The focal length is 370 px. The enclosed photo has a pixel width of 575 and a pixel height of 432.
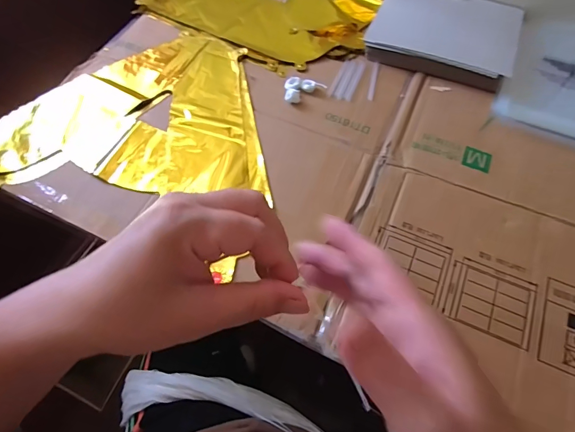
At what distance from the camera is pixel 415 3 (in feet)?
1.952

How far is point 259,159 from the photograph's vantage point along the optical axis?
475 millimetres

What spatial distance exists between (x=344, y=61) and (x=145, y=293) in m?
0.510

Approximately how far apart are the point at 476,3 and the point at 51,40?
0.951m

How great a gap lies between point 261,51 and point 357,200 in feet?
0.981

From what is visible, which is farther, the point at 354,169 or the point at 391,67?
the point at 391,67

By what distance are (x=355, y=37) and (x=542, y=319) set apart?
0.467m

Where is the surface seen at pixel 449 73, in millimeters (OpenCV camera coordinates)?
(242, -214, 545)

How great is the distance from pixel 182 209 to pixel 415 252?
31.9 cm

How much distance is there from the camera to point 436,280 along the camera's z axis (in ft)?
1.326

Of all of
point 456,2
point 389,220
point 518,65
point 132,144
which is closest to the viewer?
point 389,220

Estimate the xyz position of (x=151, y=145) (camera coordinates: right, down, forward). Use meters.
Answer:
(-0.182, -0.095, 0.485)

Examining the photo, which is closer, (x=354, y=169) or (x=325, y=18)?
(x=354, y=169)

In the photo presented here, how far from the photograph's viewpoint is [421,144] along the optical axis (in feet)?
1.600

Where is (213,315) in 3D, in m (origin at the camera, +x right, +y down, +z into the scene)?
(-0.035, 0.047, 0.175)

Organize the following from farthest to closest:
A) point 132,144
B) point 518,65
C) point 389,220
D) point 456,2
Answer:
point 456,2 > point 518,65 > point 132,144 > point 389,220

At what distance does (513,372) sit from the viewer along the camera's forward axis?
0.367 m

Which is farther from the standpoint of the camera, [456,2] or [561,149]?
[456,2]

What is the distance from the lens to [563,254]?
418 millimetres

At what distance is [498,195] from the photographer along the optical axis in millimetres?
452

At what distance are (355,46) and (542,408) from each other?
0.516 meters

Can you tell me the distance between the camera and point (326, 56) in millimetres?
569

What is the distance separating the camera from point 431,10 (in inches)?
23.02
